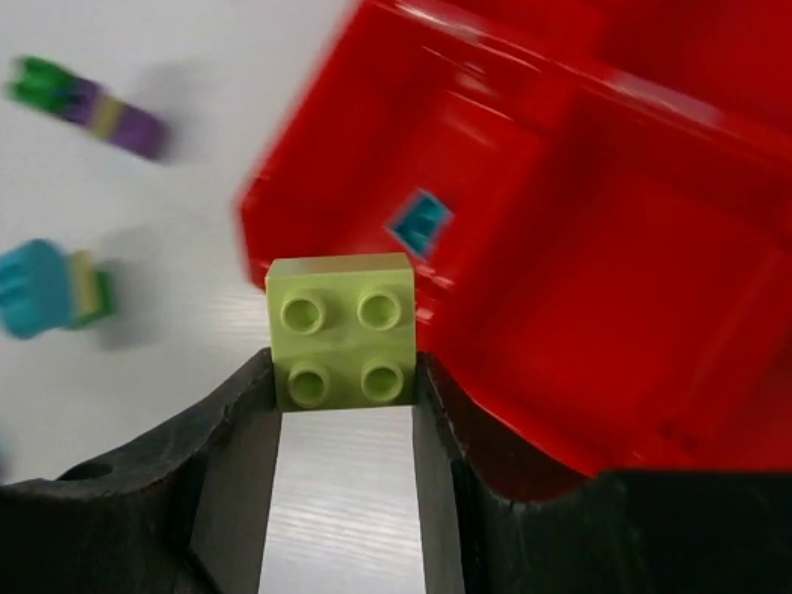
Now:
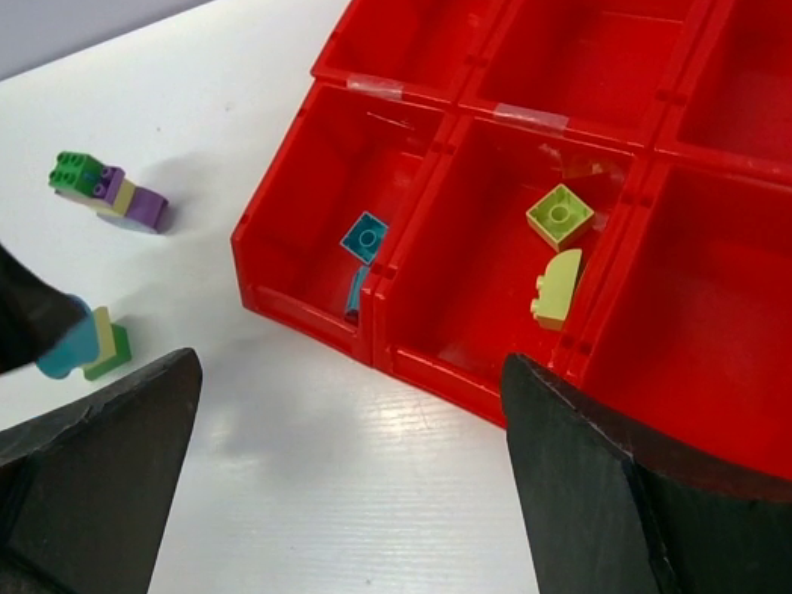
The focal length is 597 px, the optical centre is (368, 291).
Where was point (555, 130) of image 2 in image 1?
[699, 126]
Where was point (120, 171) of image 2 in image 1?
[101, 87]
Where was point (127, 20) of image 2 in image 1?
out of view
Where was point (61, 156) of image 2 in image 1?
[23, 61]
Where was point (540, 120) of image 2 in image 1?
[680, 108]
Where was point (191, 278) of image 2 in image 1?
[187, 225]
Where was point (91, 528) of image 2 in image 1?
on the gripper
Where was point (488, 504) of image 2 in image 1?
hidden
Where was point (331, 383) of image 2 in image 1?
hidden
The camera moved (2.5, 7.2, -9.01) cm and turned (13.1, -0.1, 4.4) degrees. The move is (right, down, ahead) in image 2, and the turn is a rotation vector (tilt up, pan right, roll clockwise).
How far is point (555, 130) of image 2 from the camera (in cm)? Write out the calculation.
In image 1: (699, 126)
Lens distortion: small
With the camera's turn undone = (699, 126) rotated by (-13.1, 0.1, -4.4) degrees = (679, 243)
Shift in x = 679 - 555 = 124 px
Pixels from centre = 679 - 368 = 311 px
Depth = (focal length × move right - pixels from centre × move ahead) / shift = (597 × 2.5 - 311 × (-9.01)) / 124 = (1492.5 - (-2802.11)) / 124 = 4294.61 / 124 = 34.6 cm
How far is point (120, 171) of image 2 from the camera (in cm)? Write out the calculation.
In image 1: (101, 87)
Lens distortion: small
With the camera's turn undone = (101, 87) rotated by (-13.1, 0.1, -4.4) degrees = (105, 250)
Shift in y = 250 - 171 = 79 px
Pixels from centre = 250 - 291 = -41 px
Depth = (focal length × move down - pixels from centre × move ahead) / shift = (597 × 7.2 - (-41) × (-9.01)) / 79 = (4298.4 - 369.41) / 79 = 3928.99 / 79 = 49.7 cm
